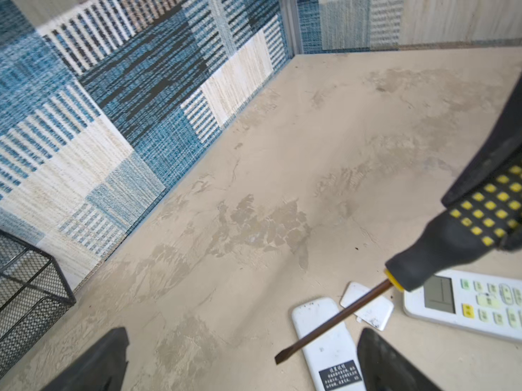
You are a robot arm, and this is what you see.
**Question:** If the aim is to nudge the white remote control seen at (334, 352) so it ends up further from the black-and-yellow screwdriver seen at (487, 210), should the gripper contact the white remote control seen at (334, 352) on its left or right side from the camera's perspective?
**Answer:** Right

**Question:** If you pan a magnifier downward starting at the photo's top edge, which of the white remote control seen at (334, 352) or the black-and-yellow screwdriver seen at (487, 210) does it pass over first?
**Answer:** The black-and-yellow screwdriver

**Question:** Once the image is turned upside down by a half-turn rotation, is the white remote control seen at (334, 352) on the right or left of the black-and-yellow screwdriver seen at (487, 210)?
**Answer:** Right

**Question:** With equal real widths, which would appear wider in the image: the black-and-yellow screwdriver seen at (487, 210) or the white remote control seen at (334, 352)?
**Answer:** The black-and-yellow screwdriver

**Question:** If you spun the picture half a turn, which of the black-and-yellow screwdriver seen at (487, 210) or the white remote control seen at (334, 352) would sit higher in the frame?
**Answer:** The white remote control

